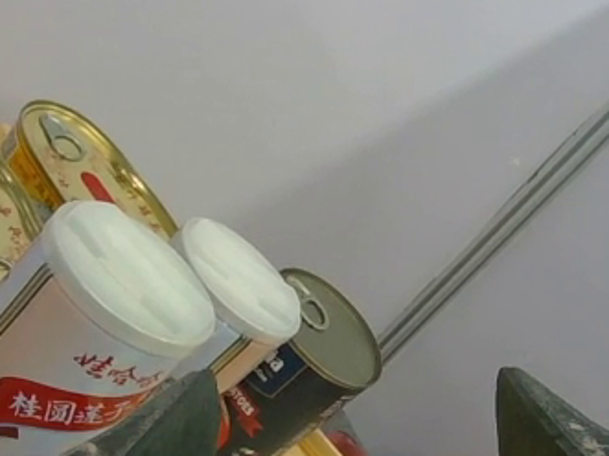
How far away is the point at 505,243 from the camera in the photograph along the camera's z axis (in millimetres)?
1008

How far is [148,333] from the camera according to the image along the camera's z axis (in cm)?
22.7

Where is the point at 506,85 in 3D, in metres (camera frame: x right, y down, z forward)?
(0.232, -0.162, 0.818)

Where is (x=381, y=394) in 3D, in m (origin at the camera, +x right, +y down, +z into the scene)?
(0.122, 0.262, 1.104)

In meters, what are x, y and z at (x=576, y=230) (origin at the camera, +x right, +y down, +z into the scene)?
(0.371, 0.004, 0.953)

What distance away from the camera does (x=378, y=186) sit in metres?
0.84

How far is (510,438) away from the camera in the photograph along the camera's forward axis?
0.410 ft

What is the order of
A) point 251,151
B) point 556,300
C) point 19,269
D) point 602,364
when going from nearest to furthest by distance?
point 19,269 → point 251,151 → point 602,364 → point 556,300

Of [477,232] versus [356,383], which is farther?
[477,232]

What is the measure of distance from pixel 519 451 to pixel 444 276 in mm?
941

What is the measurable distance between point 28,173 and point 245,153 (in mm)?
328

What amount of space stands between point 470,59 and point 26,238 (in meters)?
0.54

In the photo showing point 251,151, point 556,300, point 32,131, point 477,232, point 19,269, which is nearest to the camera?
point 19,269

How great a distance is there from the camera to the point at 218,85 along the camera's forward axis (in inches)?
25.42

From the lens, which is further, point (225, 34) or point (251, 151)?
point (251, 151)

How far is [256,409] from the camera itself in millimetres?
346

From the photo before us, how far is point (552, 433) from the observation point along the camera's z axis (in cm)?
10.0

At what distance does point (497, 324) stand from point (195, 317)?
81.9 cm

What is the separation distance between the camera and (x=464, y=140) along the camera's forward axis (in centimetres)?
85.5

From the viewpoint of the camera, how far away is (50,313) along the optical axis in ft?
0.74

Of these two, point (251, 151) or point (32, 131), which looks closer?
point (32, 131)

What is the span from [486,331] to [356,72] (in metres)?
0.47

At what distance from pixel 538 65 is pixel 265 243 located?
37.2cm
